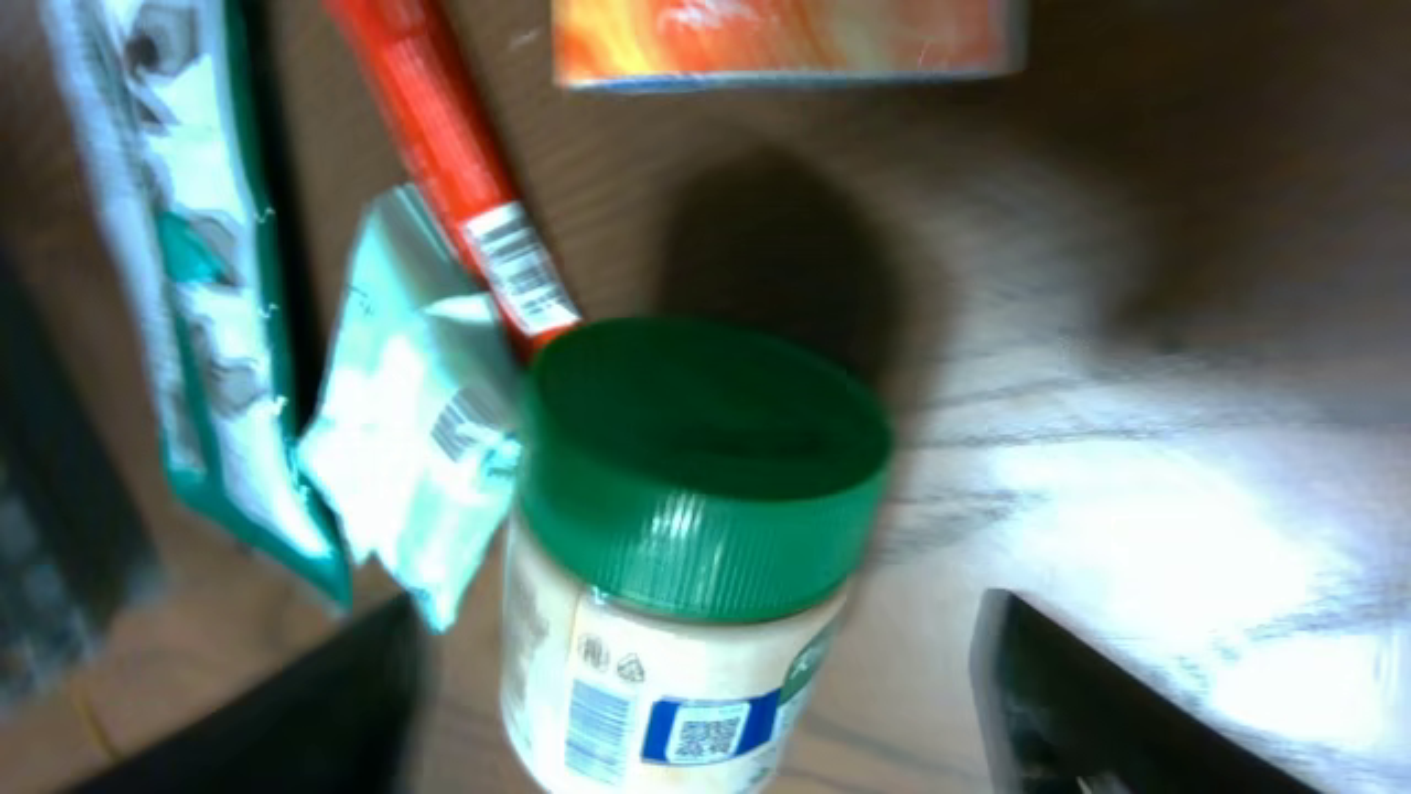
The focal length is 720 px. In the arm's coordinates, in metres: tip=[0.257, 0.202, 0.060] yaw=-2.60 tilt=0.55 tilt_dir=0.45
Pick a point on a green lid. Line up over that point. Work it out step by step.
Green lid: pixel (708, 440)
Going straight down, the gripper lands at: (711, 639)
Offset right in the image ≈ -0.007 m
Offset up in the image ≈ 0.024 m
Image right, in the arm's axes = (cos(yaw), sin(yaw)) = (cos(-2.60), sin(-2.60)) = (-0.857, -0.516)
Image up, in the arm's axes = (-sin(yaw), cos(yaw)) = (0.516, -0.857)
Move = offset right * image right + offset up * image up = -0.007 * (-0.857, -0.516) + 0.024 * (0.516, -0.857) = (0.018, -0.017) m
New position = tip + move = (0.257, 0.202) + (0.018, -0.017) = (0.275, 0.185) m
Length of the move = sqrt(0.018^2 + (-0.017)^2) = 0.025 m
Lined up before the move (within 0.02 m)? 0.025 >= 0.02, so no
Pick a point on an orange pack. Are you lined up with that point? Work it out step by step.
Orange pack: pixel (644, 45)
Going straight down, the gripper lands at: (711, 639)
Offset right in the image ≈ -0.034 m
Offset up in the image ≈ 0.076 m
Image right, in the arm's axes = (cos(yaw), sin(yaw)) = (cos(-2.60), sin(-2.60)) = (-0.857, -0.516)
Image up, in the arm's axes = (-sin(yaw), cos(yaw)) = (0.516, -0.857)
Move = offset right * image right + offset up * image up = -0.034 * (-0.857, -0.516) + 0.076 * (0.516, -0.857) = (0.068, -0.048) m
New position = tip + move = (0.257, 0.202) + (0.068, -0.048) = (0.325, 0.154) m
Length of the move = sqrt(0.068^2 + (-0.048)^2) = 0.083 m
Lined up (within 0.02 m)? 0.083 >= 0.02, so no
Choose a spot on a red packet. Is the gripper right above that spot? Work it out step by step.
Red packet: pixel (501, 232)
Going straight down, the gripper lands at: (711, 639)
Offset right in the image ≈ -0.095 m
Offset up in the image ≈ 0.038 m
Image right, in the arm's axes = (cos(yaw), sin(yaw)) = (cos(-2.60), sin(-2.60)) = (-0.857, -0.516)
Image up, in the arm's axes = (-sin(yaw), cos(yaw)) = (0.516, -0.857)
Move = offset right * image right + offset up * image up = -0.095 * (-0.857, -0.516) + 0.038 * (0.516, -0.857) = (0.101, 0.016) m
New position = tip + move = (0.257, 0.202) + (0.101, 0.016) = (0.358, 0.218) m
Length of the move = sqrt(0.101^2 + 0.016^2) = 0.102 m
Lined up (within 0.02 m)? 0.102 >= 0.02, so no
